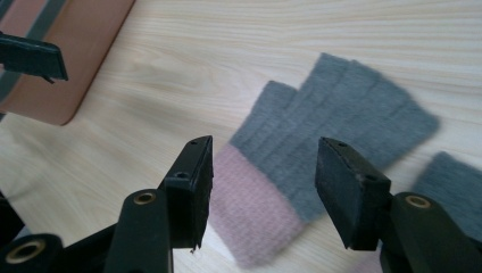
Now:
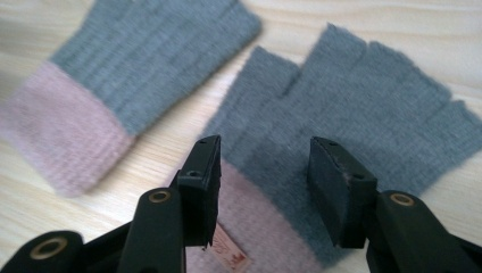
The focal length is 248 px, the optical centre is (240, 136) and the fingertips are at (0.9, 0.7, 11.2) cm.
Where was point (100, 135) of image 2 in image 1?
[277, 220]
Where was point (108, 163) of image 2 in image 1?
[281, 245]
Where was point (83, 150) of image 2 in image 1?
[262, 231]
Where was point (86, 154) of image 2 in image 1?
[265, 235]
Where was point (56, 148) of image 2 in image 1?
[240, 225]
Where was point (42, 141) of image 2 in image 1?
[229, 217]
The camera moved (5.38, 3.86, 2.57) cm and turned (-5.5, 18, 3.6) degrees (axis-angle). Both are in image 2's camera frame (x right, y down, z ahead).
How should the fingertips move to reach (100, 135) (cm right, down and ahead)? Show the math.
Same point in image 1: (277, 220)
Lens distortion: small
Corrected for the turn = (277, 220) rotated by (5.5, -18, -3.6) degrees = (203, 194)
Parallax in x = 203 − 100 = 103 px
Pixels from centre = 203 − 240 = -37 px
Depth = (focal length × move right − pixels from centre × move ahead) / parallax = (248 × 5.38 − (-37) × 2.57) / 103 = (1334.24 − (-95.09)) / 103 = 1429.33 / 103 = 13.9 cm
Right of the camera = (x − centre x) × depth / focal length = (100 − 240) × 13.9 / 248 = -7.8 cm
Down from the camera = (y − centre y) × depth / focal length = (135 − 136) × 13.9 / 248 = -0.1 cm
From the fingertips = (right, down, depth) − fingertips = (-7.8, -0.1, 13.9) − (0.9, 0.7, 11.2) = (-8.7, -0.8, 2.7) cm
Between the fingers? no
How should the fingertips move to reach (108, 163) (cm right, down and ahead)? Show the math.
Same point in image 1: (281, 245)
Lens distortion: small
Corrected for the turn = (281, 245) rotated by (5.5, -18, -3.6) degrees = (208, 217)
Parallax in x = 208 − 108 = 100 px
Pixels from centre = 208 − 240 = -32 px
Depth = (focal length × move right − pixels from centre × move ahead) / parallax = (248 × 5.38 − (-32) × 2.57) / 100 = (1334.24 − (-82.24)) / 100 = 1416.48 / 100 = 14.2 cm
Right of the camera = (x − centre x) × depth / focal length = (108 − 240) × 14.2 / 248 = -7.6 cm
Down from the camera = (y − centre y) × depth / focal length = (163 − 136) × 14.2 / 248 = 1.5 cm
From the fingertips = (right, down, depth) − fingertips = (-7.6, 1.5, 14.2) − (0.9, 0.7, 11.2) = (-8.5, 0.8, 3.0) cm
Between the fingers? no
